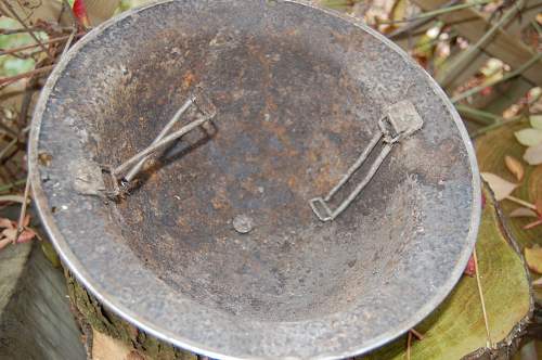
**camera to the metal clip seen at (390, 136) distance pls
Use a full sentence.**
The camera is separated from the metal clip seen at (390, 136) by 582 millimeters.

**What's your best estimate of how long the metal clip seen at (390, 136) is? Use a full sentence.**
In the real world, the longest dimension of the metal clip seen at (390, 136) is about 92 millimeters.

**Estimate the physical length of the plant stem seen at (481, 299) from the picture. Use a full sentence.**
The true length of the plant stem seen at (481, 299), not its pixel size, is 75 millimeters.

